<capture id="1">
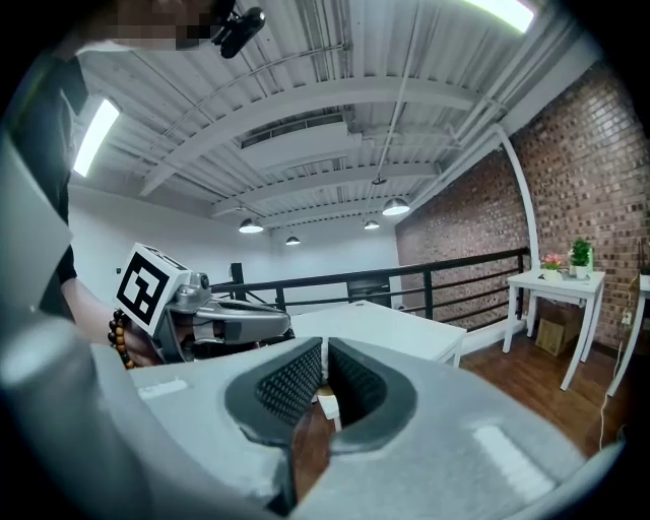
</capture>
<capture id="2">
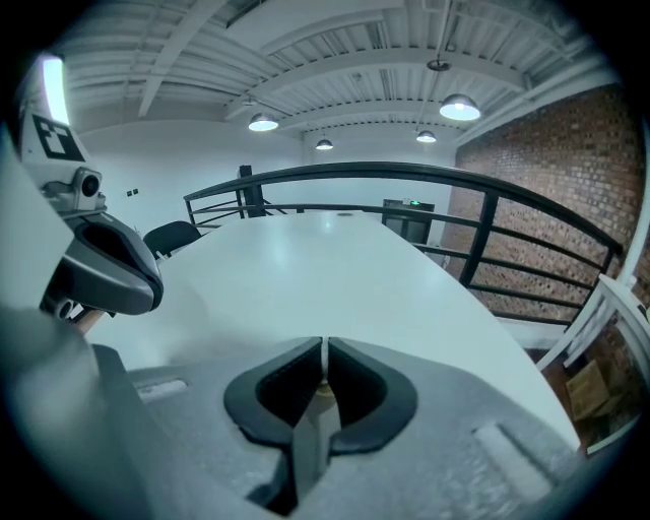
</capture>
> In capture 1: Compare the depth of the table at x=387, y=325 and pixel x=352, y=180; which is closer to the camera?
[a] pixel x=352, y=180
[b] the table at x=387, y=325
[b]
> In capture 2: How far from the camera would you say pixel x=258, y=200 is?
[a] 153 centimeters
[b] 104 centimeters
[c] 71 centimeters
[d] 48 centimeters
[b]
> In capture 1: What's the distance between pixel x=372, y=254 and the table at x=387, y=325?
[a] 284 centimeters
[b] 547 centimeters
[b]
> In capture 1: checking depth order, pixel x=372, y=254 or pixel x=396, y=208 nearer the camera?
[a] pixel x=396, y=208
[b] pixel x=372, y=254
[a]
